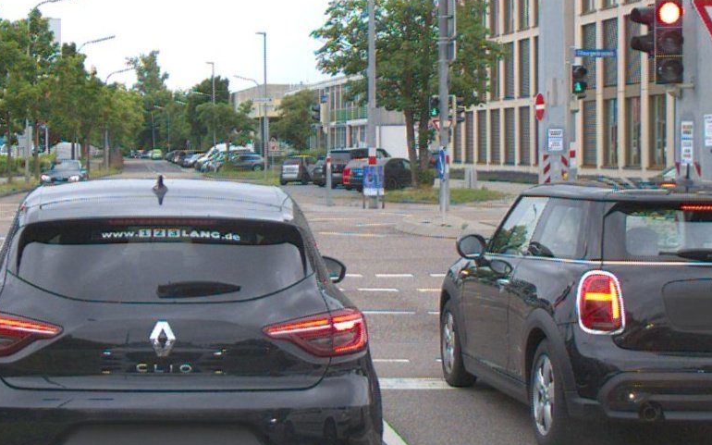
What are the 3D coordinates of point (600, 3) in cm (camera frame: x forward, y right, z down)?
(7161, 1141, -983)

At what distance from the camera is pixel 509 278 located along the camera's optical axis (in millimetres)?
9069

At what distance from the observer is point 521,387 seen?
9.00 m

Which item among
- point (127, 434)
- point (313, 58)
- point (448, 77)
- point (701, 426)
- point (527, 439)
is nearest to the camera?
point (127, 434)

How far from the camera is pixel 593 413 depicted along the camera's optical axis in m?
7.86

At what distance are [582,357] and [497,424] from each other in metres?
1.26

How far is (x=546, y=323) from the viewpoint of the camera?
8031 mm

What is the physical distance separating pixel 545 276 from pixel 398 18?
162ft

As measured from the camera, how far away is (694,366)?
7.69 meters

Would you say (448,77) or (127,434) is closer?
(127,434)

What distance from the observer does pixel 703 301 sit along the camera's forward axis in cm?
793

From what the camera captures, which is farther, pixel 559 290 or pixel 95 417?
pixel 559 290

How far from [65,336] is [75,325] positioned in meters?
0.16

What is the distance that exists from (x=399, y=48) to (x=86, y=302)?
52802 millimetres

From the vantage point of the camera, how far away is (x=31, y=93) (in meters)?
65.7

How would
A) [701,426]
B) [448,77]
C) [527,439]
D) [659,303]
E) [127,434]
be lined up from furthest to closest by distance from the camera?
[448,77], [701,426], [527,439], [659,303], [127,434]

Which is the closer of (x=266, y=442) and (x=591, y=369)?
(x=266, y=442)

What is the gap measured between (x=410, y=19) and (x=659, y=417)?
5085cm

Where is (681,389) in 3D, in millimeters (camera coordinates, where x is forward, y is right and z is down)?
(7911, 1649, 811)

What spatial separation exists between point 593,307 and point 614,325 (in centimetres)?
14

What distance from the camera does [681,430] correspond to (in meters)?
9.04

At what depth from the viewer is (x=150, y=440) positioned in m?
5.34

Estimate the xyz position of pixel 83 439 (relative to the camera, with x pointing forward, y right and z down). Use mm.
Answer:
(5245, -962, 735)
